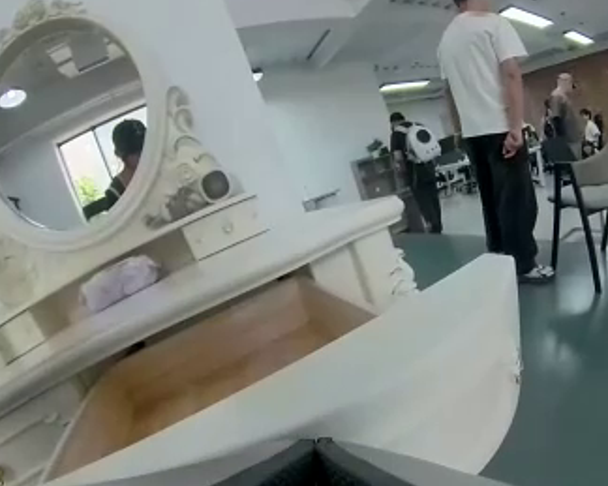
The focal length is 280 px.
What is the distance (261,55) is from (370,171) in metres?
1.97

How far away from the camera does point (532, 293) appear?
1170 millimetres

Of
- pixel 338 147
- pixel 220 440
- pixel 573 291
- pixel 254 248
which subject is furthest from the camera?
pixel 338 147

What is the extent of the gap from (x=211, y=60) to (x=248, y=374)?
2.483 feet

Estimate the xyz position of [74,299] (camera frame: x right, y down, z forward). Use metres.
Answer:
(-0.481, 0.097, 0.496)

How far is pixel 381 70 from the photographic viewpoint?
416.1 cm

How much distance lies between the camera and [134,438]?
0.26 m

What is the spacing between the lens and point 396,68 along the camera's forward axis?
424.4 centimetres

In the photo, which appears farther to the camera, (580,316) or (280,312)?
(580,316)

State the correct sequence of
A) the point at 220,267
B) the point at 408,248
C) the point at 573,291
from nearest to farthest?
the point at 220,267 → the point at 573,291 → the point at 408,248

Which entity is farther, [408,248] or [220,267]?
[408,248]

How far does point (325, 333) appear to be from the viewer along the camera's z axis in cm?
35.0

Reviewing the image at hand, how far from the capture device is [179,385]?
1.132 feet

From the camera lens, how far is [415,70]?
4.34m

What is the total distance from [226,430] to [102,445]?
0.24 meters

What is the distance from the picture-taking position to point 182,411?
0.29m

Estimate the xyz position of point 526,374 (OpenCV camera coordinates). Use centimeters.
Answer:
(77.5, 42.6, 74.4)

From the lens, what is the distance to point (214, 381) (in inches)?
13.22

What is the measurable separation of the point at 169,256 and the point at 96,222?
0.704 ft

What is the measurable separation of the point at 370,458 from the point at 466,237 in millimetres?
2729

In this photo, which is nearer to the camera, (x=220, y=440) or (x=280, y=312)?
(x=220, y=440)

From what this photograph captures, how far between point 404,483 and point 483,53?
1712mm

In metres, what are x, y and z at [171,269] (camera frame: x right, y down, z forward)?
(-0.276, 0.048, 0.564)
